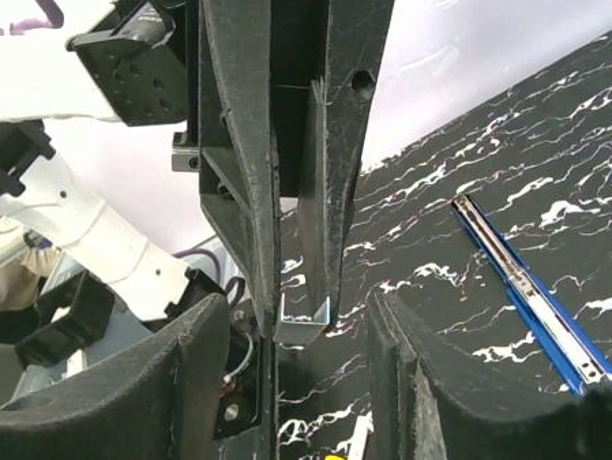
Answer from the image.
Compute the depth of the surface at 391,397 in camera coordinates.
11.0cm
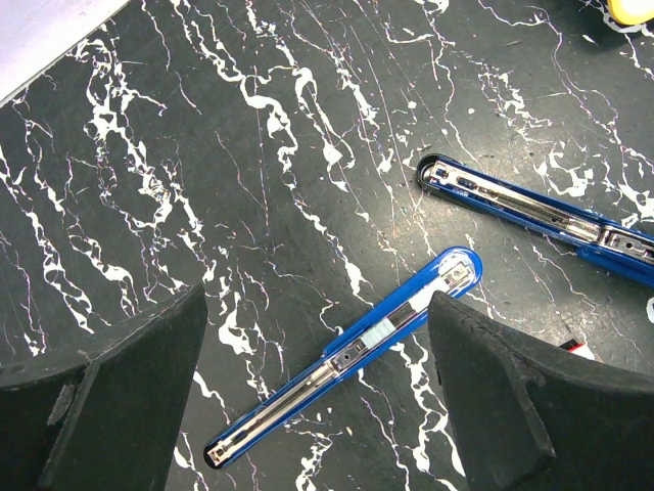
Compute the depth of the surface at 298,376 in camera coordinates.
34.1cm
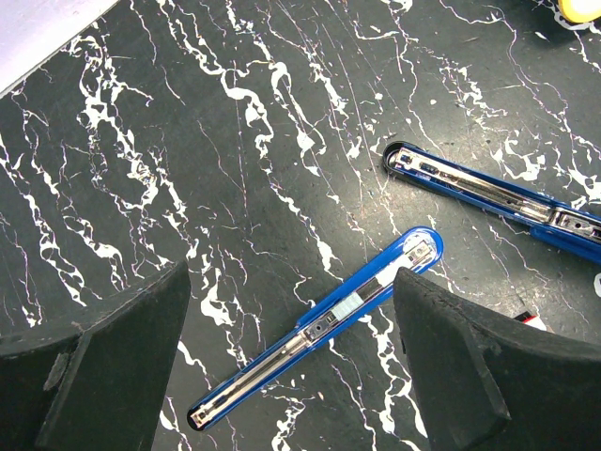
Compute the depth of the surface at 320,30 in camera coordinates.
35.5cm
